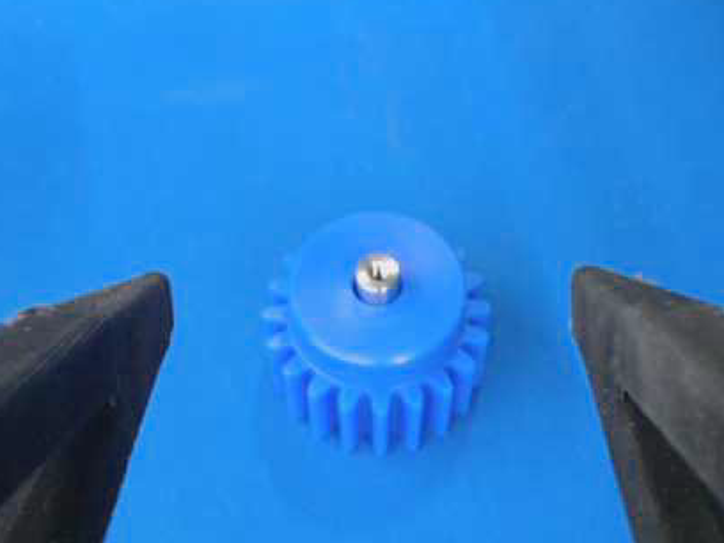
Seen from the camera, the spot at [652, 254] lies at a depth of 0.37 meters.
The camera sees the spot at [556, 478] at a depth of 0.33 meters.
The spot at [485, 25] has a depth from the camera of 0.42 meters.
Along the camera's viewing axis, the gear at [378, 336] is 0.30 meters out.
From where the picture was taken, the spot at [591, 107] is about 0.40 meters away.
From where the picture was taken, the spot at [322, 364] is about 0.31 meters away.
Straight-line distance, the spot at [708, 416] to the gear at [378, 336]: 0.20 meters.
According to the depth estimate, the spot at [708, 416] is 0.11 meters from the camera.
